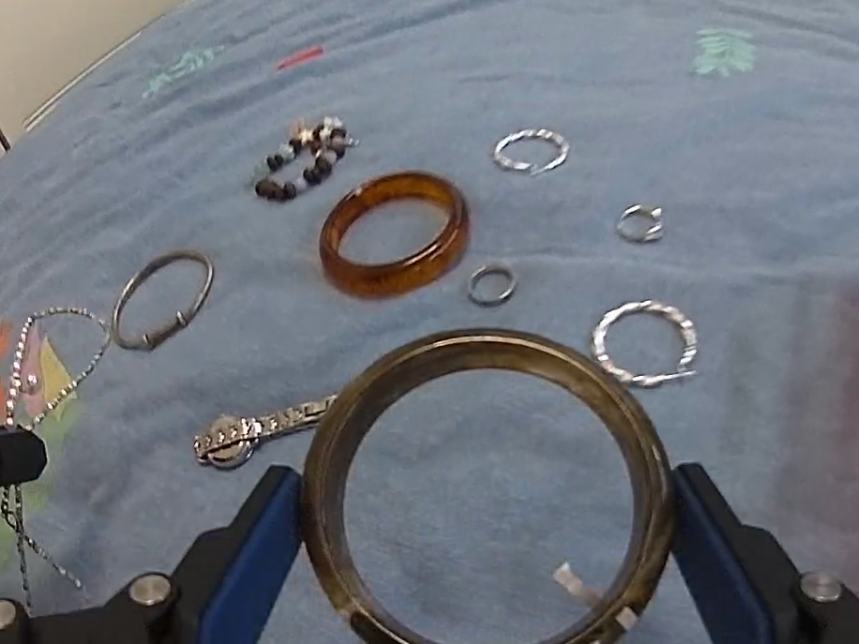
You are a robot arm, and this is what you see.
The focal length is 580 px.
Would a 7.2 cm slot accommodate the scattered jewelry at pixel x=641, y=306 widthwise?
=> yes
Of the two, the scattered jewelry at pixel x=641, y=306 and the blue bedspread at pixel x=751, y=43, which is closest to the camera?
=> the scattered jewelry
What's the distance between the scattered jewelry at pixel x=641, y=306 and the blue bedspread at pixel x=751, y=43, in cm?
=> approx. 31.1 cm
